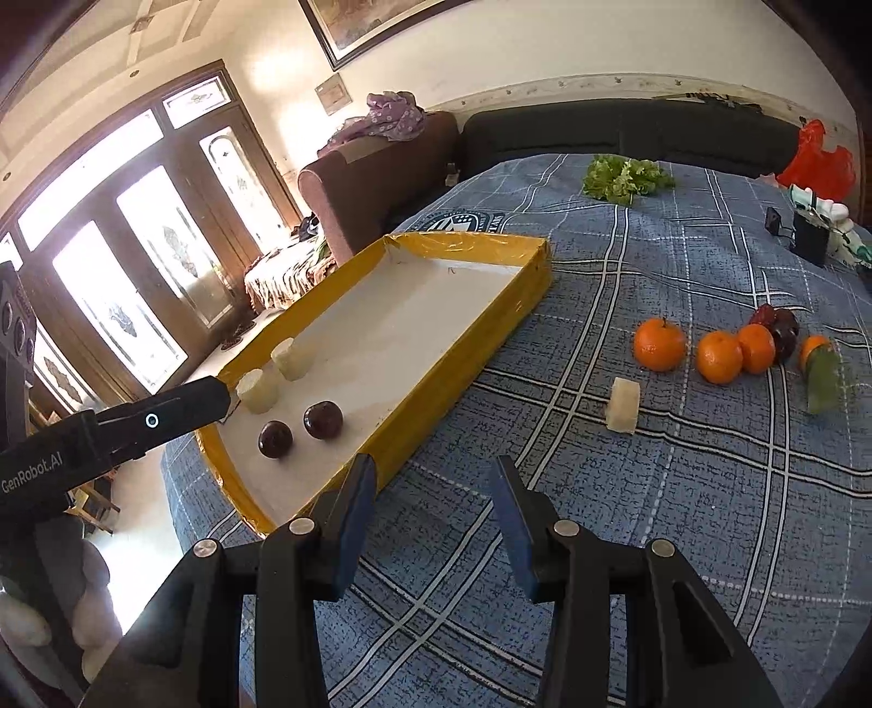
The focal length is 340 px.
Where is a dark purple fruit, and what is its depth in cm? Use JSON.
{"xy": [322, 421], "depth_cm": 23.2}
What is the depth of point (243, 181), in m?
2.42
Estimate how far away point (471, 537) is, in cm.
16.1
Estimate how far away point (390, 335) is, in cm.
31.1
